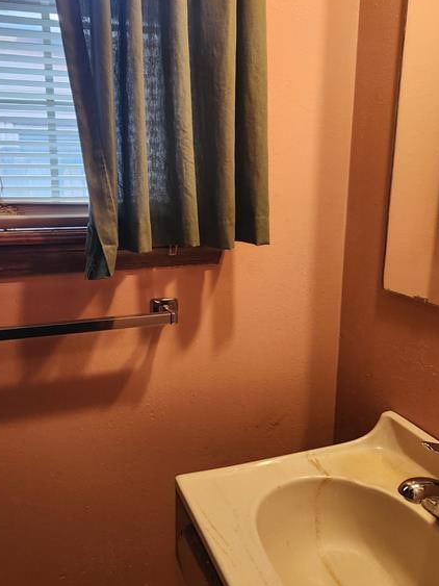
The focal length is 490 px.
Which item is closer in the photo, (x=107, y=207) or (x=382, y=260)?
(x=107, y=207)

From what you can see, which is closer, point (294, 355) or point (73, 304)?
point (73, 304)

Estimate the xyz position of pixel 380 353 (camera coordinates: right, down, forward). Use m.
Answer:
(0.35, 0.13, 1.08)

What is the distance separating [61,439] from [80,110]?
668 millimetres

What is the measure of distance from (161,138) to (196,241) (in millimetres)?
200

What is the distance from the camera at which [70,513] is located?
1.08 m

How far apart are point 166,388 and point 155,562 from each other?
0.46 m

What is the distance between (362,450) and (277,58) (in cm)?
83

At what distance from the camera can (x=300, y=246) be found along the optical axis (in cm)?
114

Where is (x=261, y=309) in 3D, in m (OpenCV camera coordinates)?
(0.10, 0.04, 1.14)

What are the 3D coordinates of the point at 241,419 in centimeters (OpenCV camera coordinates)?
(5, 31, 119)

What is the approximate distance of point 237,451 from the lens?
3.94 feet

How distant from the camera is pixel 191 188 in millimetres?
899

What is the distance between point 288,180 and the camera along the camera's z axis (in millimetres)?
1087

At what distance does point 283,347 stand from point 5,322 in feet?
2.06

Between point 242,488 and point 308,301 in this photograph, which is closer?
point 242,488

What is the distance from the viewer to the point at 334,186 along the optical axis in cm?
113

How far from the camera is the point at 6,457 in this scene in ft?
3.28

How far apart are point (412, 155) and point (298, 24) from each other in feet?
1.20

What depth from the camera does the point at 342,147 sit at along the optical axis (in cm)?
112

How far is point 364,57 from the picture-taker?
1054 millimetres
